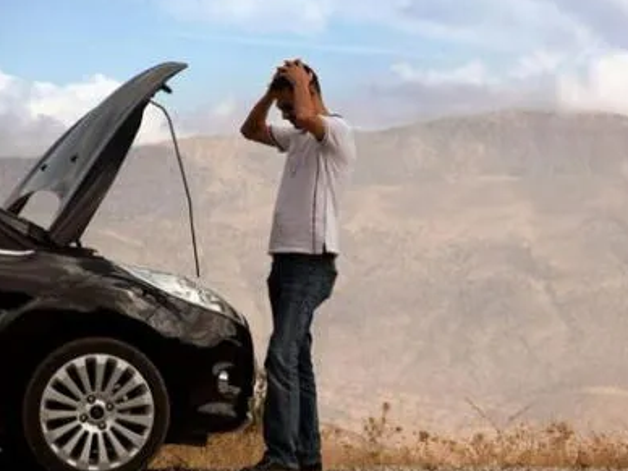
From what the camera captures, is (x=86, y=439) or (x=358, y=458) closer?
(x=86, y=439)

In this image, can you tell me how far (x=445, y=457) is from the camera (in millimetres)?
20225

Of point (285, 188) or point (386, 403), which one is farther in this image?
point (386, 403)

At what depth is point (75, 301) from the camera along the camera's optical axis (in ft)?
51.8

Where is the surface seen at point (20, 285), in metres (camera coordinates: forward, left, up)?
(15.68, 1.35, -0.23)

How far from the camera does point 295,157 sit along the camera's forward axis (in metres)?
16.8

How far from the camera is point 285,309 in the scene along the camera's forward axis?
1679cm

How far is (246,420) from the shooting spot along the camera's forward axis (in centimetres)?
1660

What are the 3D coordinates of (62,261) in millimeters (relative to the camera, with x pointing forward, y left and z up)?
(16034, 1184, -122)

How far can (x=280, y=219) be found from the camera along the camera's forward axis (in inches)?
659

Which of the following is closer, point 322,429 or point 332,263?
point 332,263

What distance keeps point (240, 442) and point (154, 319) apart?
609 centimetres

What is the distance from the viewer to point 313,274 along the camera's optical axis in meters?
16.7

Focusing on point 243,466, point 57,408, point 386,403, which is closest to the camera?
point 57,408

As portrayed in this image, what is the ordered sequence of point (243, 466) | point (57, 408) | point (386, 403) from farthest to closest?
point (386, 403) > point (243, 466) > point (57, 408)

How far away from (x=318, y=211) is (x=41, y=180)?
182 cm

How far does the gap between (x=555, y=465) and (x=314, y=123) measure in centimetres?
374

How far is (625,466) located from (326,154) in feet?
12.2

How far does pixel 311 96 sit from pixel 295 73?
5.4 inches

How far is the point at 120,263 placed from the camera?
16609 mm

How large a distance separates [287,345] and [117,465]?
1.33 m

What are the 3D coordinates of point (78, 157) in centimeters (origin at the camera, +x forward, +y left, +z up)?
(1692, 117, 39)

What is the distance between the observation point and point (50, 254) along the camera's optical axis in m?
16.1
